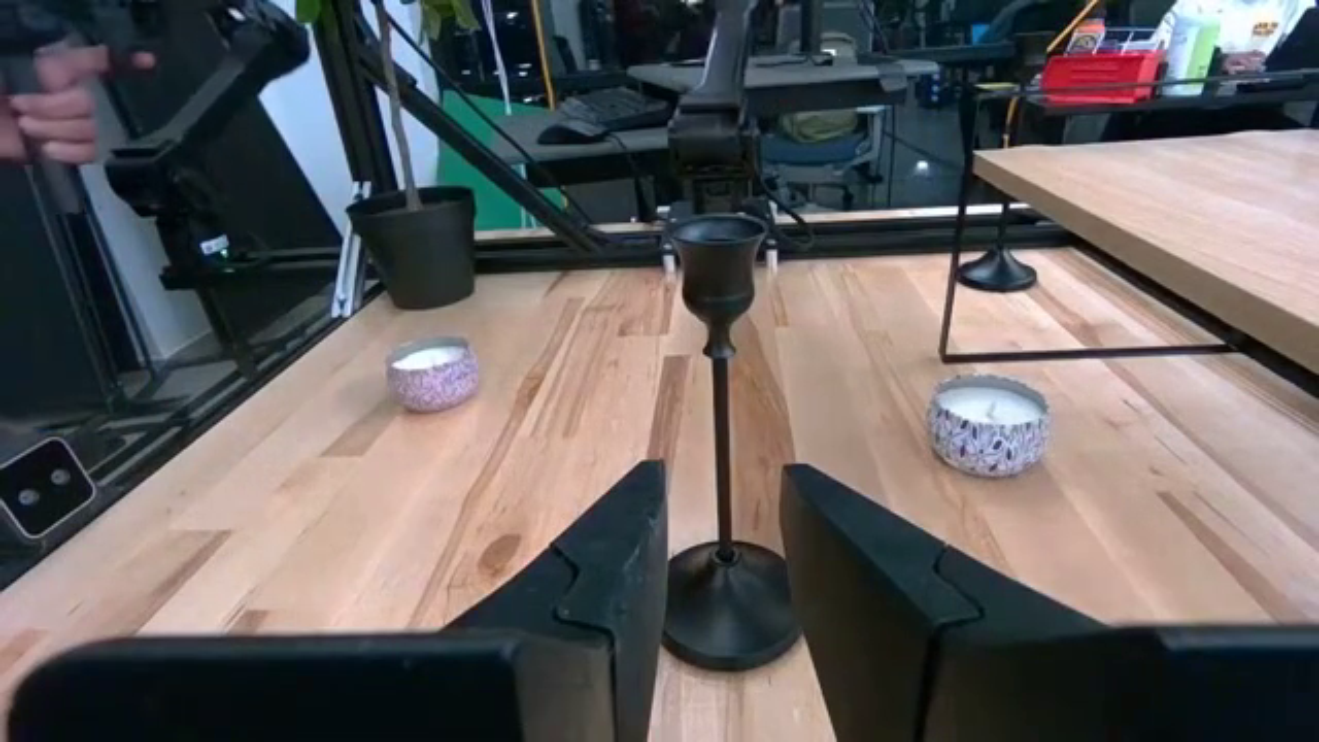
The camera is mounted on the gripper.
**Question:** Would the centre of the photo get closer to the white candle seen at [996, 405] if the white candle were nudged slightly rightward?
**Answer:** no

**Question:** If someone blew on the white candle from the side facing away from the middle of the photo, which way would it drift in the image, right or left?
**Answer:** left

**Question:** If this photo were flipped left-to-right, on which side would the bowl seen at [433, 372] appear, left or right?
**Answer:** right

